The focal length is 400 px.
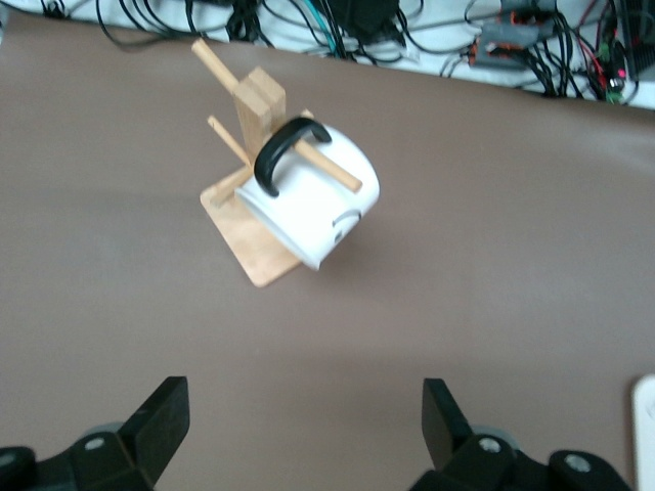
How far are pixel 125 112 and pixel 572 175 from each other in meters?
0.713

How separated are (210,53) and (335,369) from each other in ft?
1.426

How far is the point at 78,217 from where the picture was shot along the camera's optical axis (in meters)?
0.561

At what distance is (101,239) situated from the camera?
56.0cm

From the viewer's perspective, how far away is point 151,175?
58.0cm

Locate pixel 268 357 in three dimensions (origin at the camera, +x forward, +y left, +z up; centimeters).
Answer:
(56.0, 8.8, -15.2)

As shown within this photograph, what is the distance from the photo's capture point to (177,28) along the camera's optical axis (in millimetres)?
617

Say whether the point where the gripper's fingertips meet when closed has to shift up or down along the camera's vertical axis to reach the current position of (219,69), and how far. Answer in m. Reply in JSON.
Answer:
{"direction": "up", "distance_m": 0.188}

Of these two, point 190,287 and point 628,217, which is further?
point 628,217

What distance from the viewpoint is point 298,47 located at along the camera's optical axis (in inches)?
25.03

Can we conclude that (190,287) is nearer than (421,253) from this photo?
Yes

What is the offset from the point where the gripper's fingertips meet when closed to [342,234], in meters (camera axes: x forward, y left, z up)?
(0.159, -0.020, 0.074)

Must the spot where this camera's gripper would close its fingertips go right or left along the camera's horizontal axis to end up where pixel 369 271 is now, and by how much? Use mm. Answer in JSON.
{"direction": "right", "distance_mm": 69}

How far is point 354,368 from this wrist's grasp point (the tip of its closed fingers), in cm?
42.1

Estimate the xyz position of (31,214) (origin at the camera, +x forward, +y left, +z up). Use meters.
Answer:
(0.555, 0.423, 0.050)

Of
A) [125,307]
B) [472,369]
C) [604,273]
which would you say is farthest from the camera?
[604,273]

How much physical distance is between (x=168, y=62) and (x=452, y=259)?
53.1 centimetres

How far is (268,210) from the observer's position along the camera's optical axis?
29.8 centimetres

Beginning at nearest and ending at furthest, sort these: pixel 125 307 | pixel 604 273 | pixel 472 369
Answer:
pixel 125 307, pixel 472 369, pixel 604 273

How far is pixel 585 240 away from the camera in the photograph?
2.081 ft

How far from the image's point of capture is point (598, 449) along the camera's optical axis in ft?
1.924

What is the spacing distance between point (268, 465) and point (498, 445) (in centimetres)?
51.5

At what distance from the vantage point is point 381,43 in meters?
0.651

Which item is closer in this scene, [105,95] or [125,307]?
[125,307]

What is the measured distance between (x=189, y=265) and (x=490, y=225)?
46.1cm

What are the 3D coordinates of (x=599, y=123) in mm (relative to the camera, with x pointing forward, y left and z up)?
(666, -455, 215)

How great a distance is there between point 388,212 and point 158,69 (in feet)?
1.361
